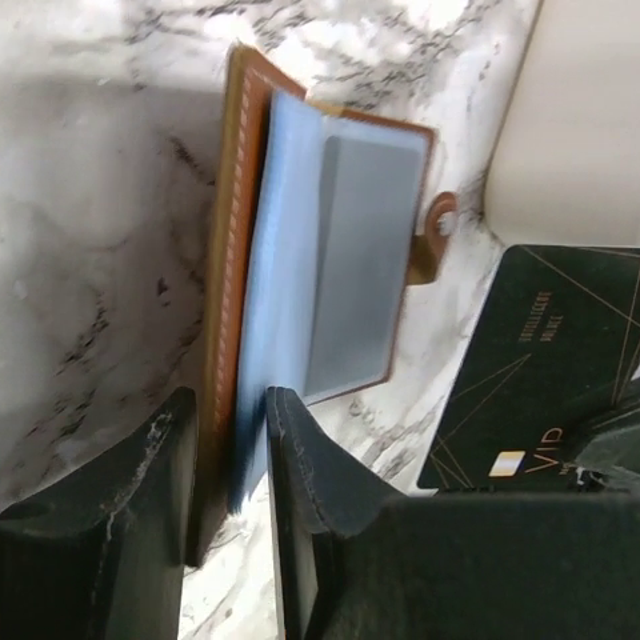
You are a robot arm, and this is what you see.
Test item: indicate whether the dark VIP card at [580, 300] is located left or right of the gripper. Right.
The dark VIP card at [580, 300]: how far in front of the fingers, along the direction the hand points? 1.4 cm.
